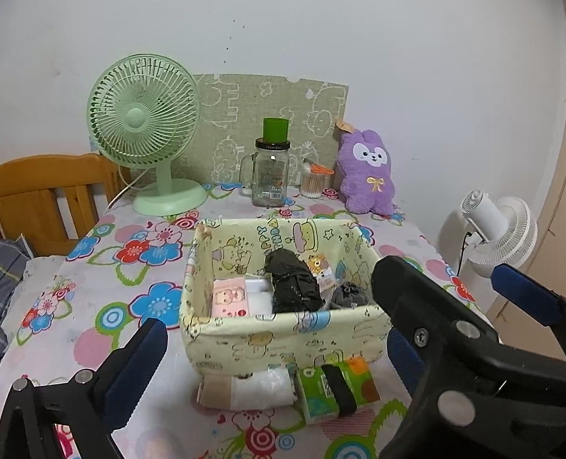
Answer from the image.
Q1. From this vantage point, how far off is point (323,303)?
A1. Approximately 26.5 centimetres.

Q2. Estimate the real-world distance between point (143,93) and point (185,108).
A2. Just about 7.7 centimetres.

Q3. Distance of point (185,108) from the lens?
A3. Approximately 38.6 centimetres.

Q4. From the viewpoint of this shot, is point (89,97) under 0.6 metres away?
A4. Yes.

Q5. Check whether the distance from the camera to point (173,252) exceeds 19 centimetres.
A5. Yes.

